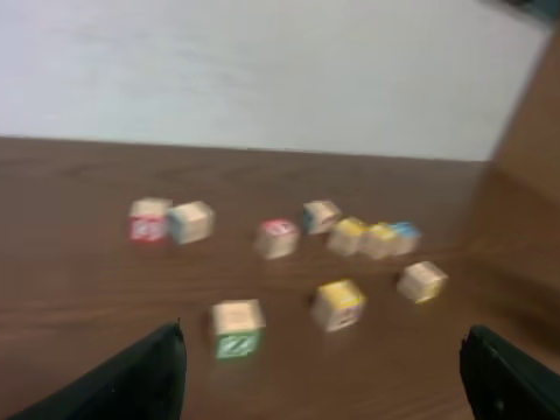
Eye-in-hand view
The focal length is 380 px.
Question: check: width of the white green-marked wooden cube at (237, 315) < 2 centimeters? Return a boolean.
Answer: false

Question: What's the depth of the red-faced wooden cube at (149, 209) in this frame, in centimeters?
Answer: approximately 37.7 centimeters

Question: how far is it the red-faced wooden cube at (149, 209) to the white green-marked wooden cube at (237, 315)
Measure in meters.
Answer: approximately 0.160 meters

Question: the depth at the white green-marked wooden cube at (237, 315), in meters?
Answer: approximately 0.293 meters

